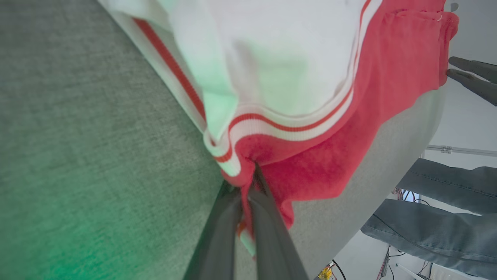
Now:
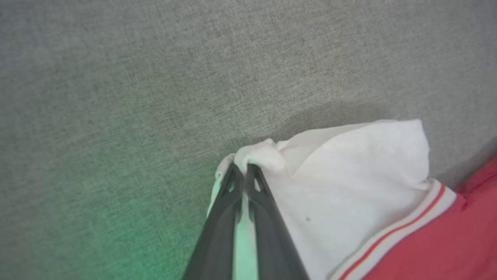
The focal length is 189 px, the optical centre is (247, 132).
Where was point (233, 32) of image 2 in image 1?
out of view
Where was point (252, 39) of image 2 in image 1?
out of view
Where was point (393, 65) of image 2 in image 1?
out of view
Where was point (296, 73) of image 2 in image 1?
out of view
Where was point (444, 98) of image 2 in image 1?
out of view
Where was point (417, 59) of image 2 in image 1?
out of view
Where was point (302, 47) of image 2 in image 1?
out of view
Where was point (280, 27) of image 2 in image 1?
out of view
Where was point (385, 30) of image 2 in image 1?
out of view
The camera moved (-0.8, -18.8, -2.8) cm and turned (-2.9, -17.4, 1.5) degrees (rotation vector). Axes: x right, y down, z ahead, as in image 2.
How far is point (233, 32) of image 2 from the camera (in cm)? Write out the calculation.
In image 1: out of view, so can't triangulate
Estimated depth ~ 9.9 cm
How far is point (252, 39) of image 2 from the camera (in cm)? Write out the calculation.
In image 1: out of view, so can't triangulate
Estimated depth ~ 10.1 cm
